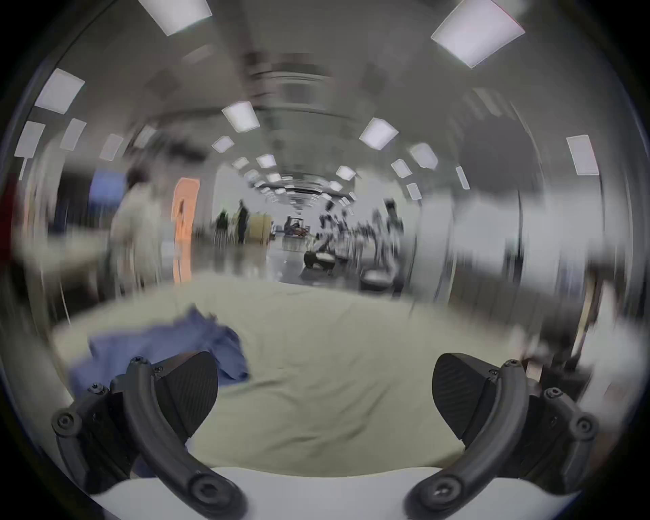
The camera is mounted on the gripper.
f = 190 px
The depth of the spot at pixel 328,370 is 51.6 cm.
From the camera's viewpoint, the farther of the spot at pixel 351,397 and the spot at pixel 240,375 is the spot at pixel 351,397.
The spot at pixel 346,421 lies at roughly 33.1 cm from the camera.
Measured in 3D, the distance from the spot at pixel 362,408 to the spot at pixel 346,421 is 7.6 cm.
